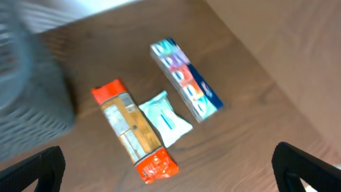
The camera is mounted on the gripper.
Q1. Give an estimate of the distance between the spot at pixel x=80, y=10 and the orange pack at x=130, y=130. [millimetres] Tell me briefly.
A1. They're about 460 millimetres apart.

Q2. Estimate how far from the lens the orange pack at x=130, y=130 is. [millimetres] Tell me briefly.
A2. Close to 440 millimetres.

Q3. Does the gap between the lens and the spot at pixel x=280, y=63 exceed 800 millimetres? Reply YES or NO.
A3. NO

